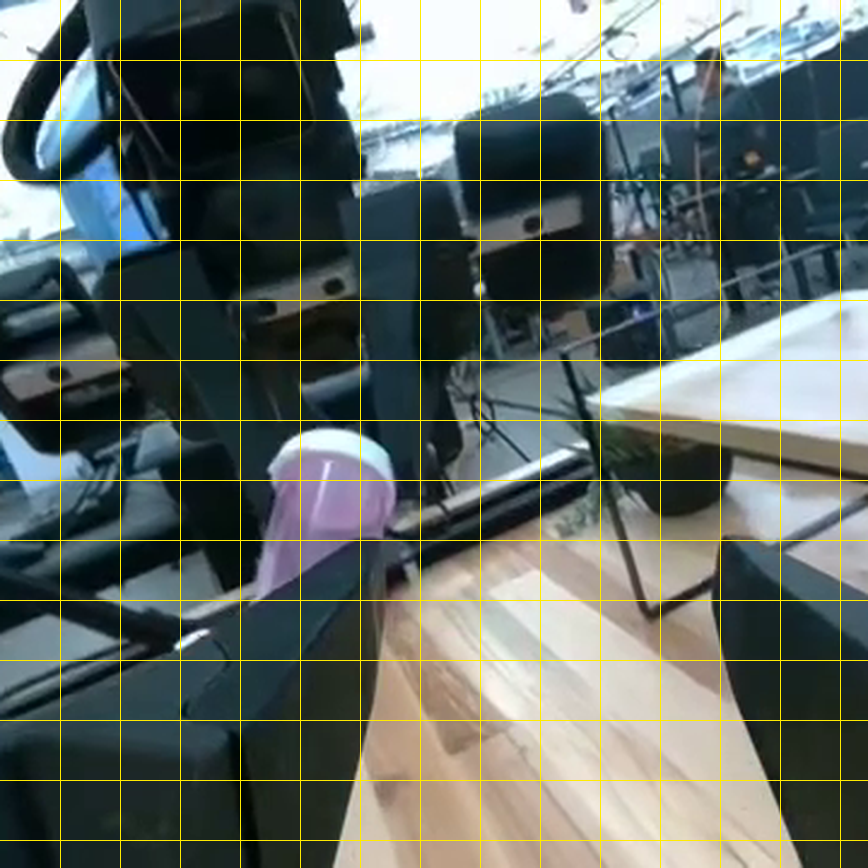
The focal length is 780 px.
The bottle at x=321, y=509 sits 0.063 metres from the gripper's fingertips.
